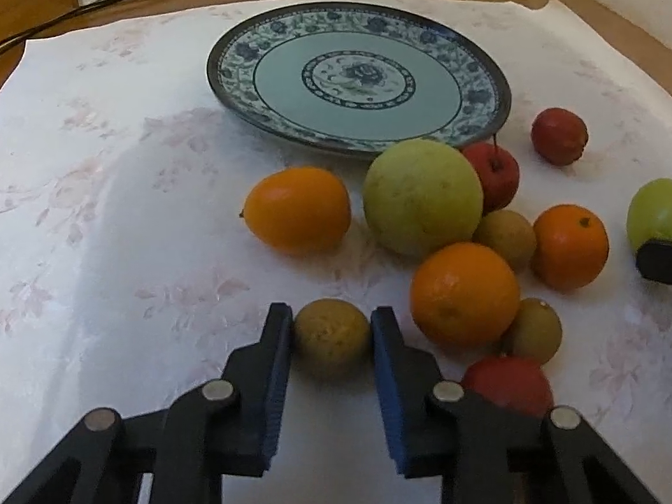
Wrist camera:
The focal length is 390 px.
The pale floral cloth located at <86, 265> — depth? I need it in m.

Estimated at 0.137 m.

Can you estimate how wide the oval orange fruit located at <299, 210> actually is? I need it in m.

My estimate is 0.037 m.

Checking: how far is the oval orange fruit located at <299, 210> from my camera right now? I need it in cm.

Around 12.9 cm.

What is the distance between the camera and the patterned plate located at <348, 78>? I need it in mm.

Depth: 220 mm.

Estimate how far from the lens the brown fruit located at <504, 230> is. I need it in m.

Maybe 0.135 m.

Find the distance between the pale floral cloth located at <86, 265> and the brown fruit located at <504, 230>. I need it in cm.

Somewhere around 16.4 cm.

